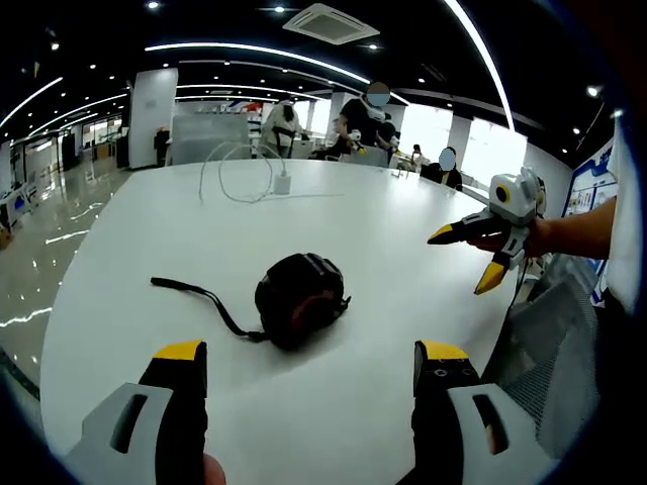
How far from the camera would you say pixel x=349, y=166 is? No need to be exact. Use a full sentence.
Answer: The image puts pixel x=349, y=166 at a depth of 1.35 m.
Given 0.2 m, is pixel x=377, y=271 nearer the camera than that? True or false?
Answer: False.
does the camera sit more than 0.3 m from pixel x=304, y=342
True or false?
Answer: False.
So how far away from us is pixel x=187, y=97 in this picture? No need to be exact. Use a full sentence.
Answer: Looking through the camera, pixel x=187, y=97 is about 4.39 m away.
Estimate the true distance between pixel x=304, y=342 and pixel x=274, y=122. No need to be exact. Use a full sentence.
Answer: The segment joining pixel x=304, y=342 and pixel x=274, y=122 has a length of 2.57 m.
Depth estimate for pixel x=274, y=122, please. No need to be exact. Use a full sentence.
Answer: The range from the camera to pixel x=274, y=122 is 2.19 m.
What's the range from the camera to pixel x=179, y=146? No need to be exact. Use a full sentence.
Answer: Pixel x=179, y=146 appears at a camera distance of 0.87 m.
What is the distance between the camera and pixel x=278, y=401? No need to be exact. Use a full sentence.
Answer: The depth at pixel x=278, y=401 is 0.15 m.
